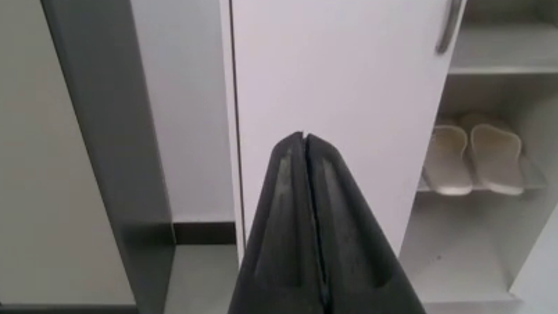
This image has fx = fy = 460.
How long would a straight line from point 195,203 to point 22,136 be?
A) 478 millimetres
B) 312 millimetres
C) 733 millimetres
D) 204 millimetres
A) 478 millimetres
How far is point 195,203 from where the picture was taken?
A) 995 millimetres
B) 234 millimetres
C) 482 millimetres
D) 113 millimetres
A) 995 millimetres
How far off is point 60,245 from point 201,282?
A) 171 millimetres
B) 375 millimetres
C) 822 millimetres
D) 78 millimetres
B) 375 millimetres
Work out how far point 60,245 is from the camera's viewpoint.
A) 407 millimetres
B) 675 millimetres
C) 246 millimetres
B) 675 millimetres
Find the depth of point 314,79.
A) 516 millimetres
B) 246 millimetres
C) 117 millimetres
D) 1083 millimetres
A) 516 millimetres
From where this photo was taken, how far away is point 201,282?
A) 577 millimetres
B) 338 millimetres
C) 985 millimetres
C) 985 millimetres
Of the two, point 22,136 and point 182,59, which is closest to the camera?
A) point 22,136
B) point 182,59
A) point 22,136
